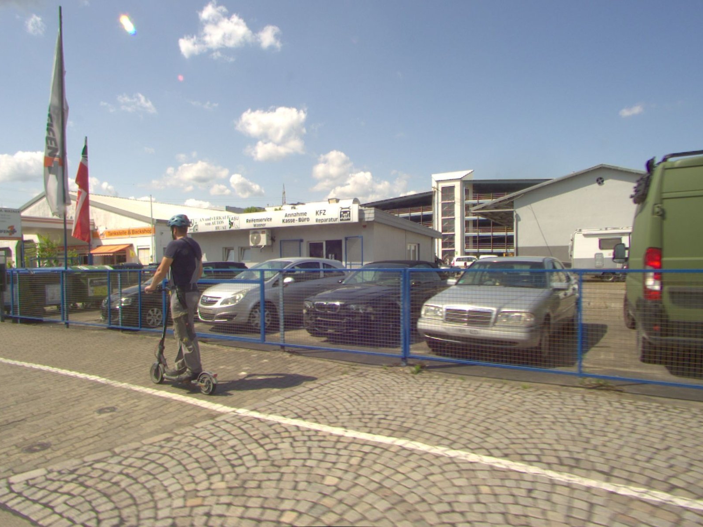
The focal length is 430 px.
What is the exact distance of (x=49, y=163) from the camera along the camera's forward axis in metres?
9.24

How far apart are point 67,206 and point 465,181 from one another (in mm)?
75007

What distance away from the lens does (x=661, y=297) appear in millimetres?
5271

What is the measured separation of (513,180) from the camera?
74688 millimetres

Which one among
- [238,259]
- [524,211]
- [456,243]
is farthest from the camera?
[456,243]

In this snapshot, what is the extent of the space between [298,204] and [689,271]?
1731 cm

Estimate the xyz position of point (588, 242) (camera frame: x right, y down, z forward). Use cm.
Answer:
(1262, -105, 2379)

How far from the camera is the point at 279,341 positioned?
7.41m

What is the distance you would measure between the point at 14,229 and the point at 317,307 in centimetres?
1229

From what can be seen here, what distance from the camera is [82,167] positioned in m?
15.8

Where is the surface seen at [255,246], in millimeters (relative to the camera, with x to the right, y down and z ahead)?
(-4155, -699, 18308)

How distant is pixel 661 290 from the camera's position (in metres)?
5.17

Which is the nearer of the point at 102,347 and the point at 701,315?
the point at 701,315

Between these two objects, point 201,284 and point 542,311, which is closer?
point 201,284

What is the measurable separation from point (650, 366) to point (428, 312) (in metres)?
2.90

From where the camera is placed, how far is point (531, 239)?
31800mm

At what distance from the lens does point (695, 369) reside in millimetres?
5696

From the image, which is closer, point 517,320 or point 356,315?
point 517,320

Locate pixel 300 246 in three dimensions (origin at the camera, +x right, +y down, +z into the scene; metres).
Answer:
(-2.11, -0.67, 17.56)

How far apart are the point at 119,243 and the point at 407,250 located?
26377mm

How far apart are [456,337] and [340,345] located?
6.48ft

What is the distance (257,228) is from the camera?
17756mm

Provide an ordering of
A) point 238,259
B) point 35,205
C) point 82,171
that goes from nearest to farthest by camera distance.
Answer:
point 82,171 < point 238,259 < point 35,205
